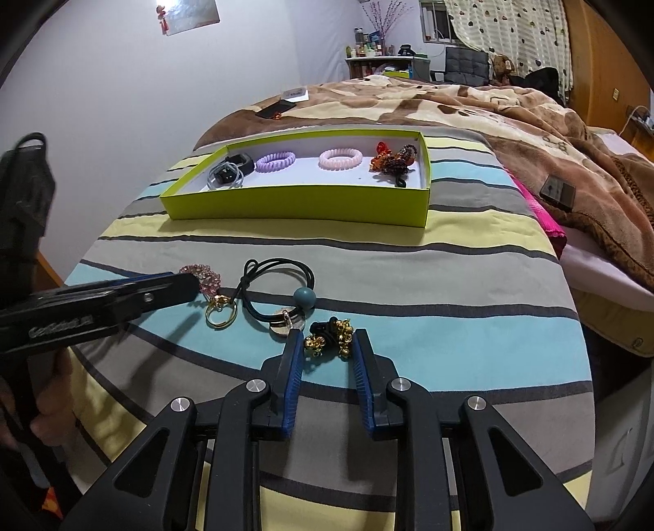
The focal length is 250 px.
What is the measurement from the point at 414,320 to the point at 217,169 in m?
0.29

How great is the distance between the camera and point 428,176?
6.78 inches

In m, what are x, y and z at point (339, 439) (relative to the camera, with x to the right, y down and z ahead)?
(0.006, 0.073, 0.094)

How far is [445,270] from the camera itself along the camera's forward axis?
148mm

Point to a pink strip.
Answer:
(544, 217)

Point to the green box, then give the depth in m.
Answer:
[294, 206], 0.197 m

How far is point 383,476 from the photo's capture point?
0.08 metres

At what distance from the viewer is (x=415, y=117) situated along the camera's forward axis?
1.959ft

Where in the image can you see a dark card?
(558, 192)

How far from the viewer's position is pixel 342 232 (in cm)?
18.7

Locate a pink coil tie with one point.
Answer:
(341, 158)

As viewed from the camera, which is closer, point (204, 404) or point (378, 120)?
point (204, 404)

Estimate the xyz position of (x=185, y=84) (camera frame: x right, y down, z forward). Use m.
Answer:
(-0.866, -1.174, 1.039)

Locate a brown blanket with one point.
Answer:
[531, 135]

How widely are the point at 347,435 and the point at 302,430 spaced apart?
0.068ft

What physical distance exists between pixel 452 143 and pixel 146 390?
0.43 m

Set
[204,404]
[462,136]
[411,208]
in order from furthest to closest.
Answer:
1. [462,136]
2. [411,208]
3. [204,404]

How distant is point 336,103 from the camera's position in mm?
751

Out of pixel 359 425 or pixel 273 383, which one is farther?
pixel 359 425

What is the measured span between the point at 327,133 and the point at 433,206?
173mm

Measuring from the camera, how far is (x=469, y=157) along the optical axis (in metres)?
0.25

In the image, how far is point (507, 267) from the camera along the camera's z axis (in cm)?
13.8

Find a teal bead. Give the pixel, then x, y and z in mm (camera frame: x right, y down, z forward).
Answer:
(305, 296), at (-11, 13, 141)
